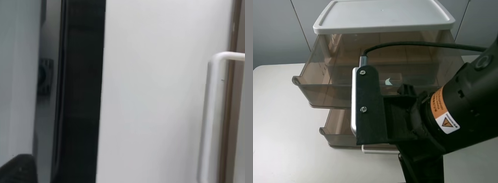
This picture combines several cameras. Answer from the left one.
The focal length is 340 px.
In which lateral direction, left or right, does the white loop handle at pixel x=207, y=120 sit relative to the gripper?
The side of the gripper that the white loop handle at pixel x=207, y=120 is on is the right.
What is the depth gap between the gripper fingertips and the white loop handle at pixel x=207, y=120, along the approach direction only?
The approach-axis offset between the TCP and the white loop handle at pixel x=207, y=120 is 10.5 cm.
